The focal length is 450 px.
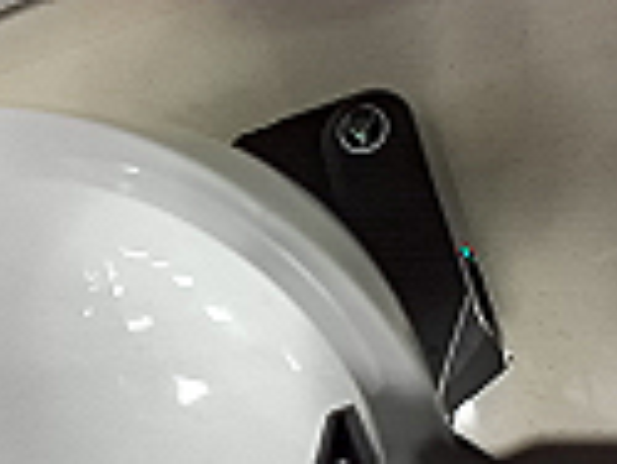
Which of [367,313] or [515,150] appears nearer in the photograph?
[367,313]

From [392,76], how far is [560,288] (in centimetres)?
45.5

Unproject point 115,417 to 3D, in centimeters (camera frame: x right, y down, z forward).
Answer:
(-7.5, 7.3, 17.5)

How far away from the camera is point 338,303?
14.2 cm

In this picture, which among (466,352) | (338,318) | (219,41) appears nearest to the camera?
(338,318)

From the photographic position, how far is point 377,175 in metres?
0.553

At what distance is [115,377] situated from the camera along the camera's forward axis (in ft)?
0.574

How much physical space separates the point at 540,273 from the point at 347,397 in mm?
656

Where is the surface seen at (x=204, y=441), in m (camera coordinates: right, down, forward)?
(-0.040, 0.081, 0.172)

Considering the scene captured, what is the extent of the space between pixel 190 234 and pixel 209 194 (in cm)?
2.8

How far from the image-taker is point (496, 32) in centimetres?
76.2

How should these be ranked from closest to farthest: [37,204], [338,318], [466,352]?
[338,318] < [37,204] < [466,352]

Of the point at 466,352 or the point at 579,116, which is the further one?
the point at 579,116

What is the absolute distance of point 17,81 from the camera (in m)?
0.998

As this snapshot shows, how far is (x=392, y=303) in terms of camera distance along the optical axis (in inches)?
6.12

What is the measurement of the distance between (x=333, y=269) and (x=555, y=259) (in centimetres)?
72.7

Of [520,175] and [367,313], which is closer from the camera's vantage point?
[367,313]

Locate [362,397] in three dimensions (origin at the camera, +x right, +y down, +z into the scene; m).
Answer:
(0.018, 0.054, 0.146)

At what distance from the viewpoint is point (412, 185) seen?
54.1 centimetres

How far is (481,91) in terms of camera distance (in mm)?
728

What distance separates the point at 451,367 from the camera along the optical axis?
1.633 feet

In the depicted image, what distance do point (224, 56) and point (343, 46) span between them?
0.771ft

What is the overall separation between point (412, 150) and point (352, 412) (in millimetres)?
452
